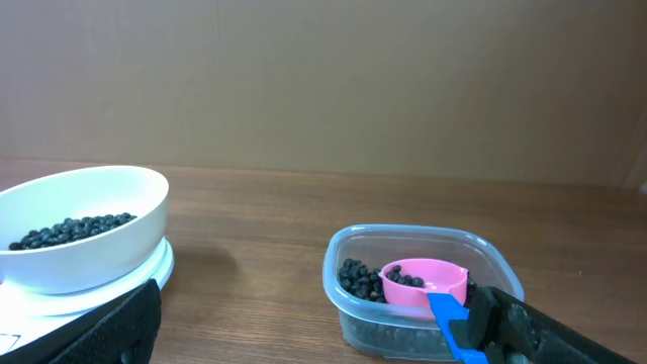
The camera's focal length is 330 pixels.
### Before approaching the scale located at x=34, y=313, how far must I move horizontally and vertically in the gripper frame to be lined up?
24.6cm to the left and 14.8cm down

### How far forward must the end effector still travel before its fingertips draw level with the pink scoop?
Approximately 17.6cm

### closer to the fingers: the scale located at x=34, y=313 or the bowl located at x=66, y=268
The bowl

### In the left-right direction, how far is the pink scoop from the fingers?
11.7cm to the right

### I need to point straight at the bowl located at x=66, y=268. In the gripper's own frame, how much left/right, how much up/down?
20.5cm to the left and 10.1cm down

